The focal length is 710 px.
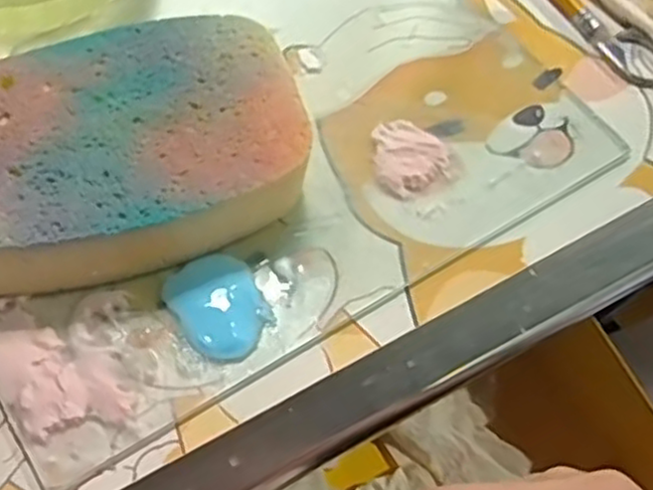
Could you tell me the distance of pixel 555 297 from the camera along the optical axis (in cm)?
29.1

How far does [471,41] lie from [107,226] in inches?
7.48

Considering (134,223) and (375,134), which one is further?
(375,134)

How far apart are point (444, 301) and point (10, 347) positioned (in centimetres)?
15.9

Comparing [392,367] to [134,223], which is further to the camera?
[392,367]

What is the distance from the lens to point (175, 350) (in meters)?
0.24

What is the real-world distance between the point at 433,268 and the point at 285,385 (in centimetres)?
7.3

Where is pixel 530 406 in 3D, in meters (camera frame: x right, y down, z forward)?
(0.121, 0.101, 0.461)

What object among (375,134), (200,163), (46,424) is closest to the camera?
(46,424)

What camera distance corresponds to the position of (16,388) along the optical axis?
225 millimetres

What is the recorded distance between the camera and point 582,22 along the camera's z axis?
1.145 ft

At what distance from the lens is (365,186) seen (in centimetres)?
29.1

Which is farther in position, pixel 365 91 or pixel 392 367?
pixel 365 91

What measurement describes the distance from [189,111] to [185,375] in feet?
0.31

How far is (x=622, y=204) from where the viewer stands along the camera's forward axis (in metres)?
0.31

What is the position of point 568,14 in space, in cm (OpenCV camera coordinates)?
(10.2, -10.0, 35.2)

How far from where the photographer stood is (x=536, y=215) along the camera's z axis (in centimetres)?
29.6

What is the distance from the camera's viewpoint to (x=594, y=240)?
11.82 inches

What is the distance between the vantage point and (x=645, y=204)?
1.017 ft

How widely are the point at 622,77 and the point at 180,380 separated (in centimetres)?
23.0

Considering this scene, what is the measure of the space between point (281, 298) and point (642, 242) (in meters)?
0.15

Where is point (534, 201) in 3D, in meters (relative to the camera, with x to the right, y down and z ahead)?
(0.077, -0.015, 0.299)

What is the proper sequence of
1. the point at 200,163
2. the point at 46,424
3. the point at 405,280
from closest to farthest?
the point at 46,424 → the point at 200,163 → the point at 405,280
